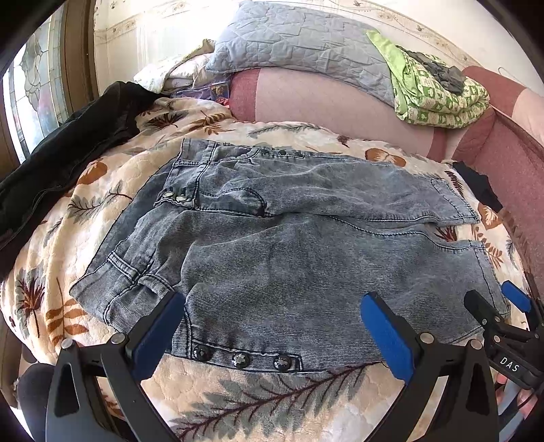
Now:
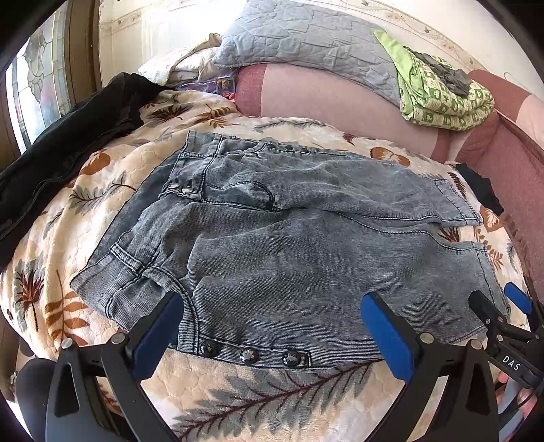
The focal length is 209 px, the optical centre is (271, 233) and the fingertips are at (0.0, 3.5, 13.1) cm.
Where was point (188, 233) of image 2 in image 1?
[182, 241]
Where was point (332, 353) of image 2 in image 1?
[323, 357]
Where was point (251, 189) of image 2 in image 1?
[242, 196]
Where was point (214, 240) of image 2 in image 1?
[206, 247]
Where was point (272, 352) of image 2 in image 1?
[263, 356]
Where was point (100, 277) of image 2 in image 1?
[98, 285]
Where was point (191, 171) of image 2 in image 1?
[186, 179]
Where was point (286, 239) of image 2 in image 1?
[278, 244]
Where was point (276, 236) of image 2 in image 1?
[268, 242]
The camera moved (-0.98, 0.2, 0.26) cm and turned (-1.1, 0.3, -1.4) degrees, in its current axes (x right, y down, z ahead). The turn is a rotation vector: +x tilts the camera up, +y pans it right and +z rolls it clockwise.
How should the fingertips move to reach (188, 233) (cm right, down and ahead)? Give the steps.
In image 1: (182, 241)
Lens distortion: small
With the camera's turn undone = (182, 241) rotated by (1.1, -0.3, 1.4) degrees = (181, 235)
Shift in x = 181 - 188 = -7 px, too small to triangulate
Depth by eye ≈ 20.5 cm
Right of the camera ≈ -8.6 cm
Down from the camera ≈ 0.0 cm
Offset = (right, down, depth) - fingertips = (-8.6, 0.0, 20.5) - (0.0, 3.5, 13.1) = (-8.6, -3.5, 7.4) cm
If I closed now, would that point be between the fingertips? no
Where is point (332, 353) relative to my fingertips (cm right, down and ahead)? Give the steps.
In image 1: (323, 357)
Lens distortion: too large to triangulate
Depth by eye ≈ 13.8 cm
Right of the camera ≈ 4.8 cm
Down from the camera ≈ 9.4 cm
Offset = (right, down, depth) - fingertips = (4.8, 9.4, 13.8) - (0.0, 3.5, 13.1) = (4.8, 5.9, 0.7) cm
If I closed now, would that point be between the fingertips? no
